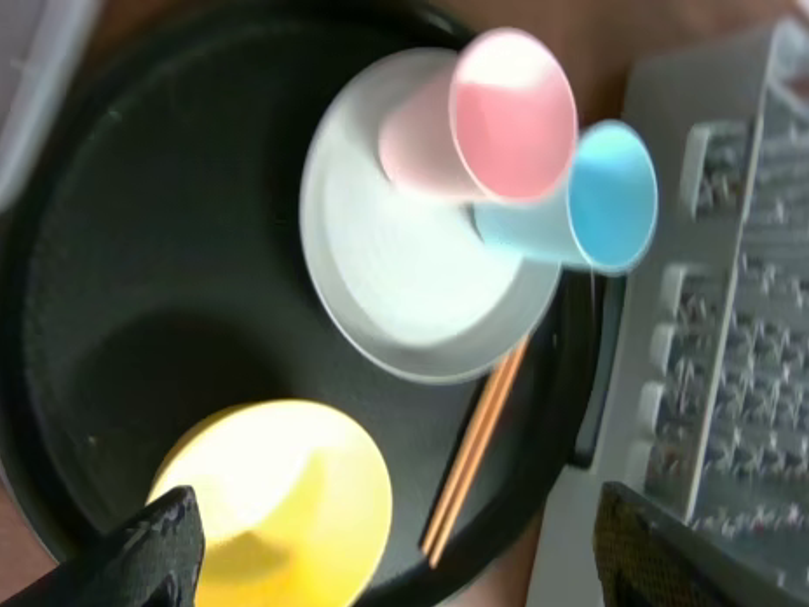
**Question:** Are the gripper and the pink cup located at (476,140) aligned to within 0.02 m? (Y/N)
**Answer:** N

**Question:** The light-blue cup located at (546,232), left or right of the fingertips, and how much (m)? A rough figure will do. Number only. Positive means right.
**Answer:** +0.08

**Question:** how far away is the pink cup located at (476,140) from the camera in this shot
(Unit: m) A rough figure will do. Number only.
**Answer:** 0.26

**Question:** Would the gripper still be short of the light-blue cup located at (546,232) after advancing 0.1 m in the direction it points? (Y/N)
**Answer:** Y

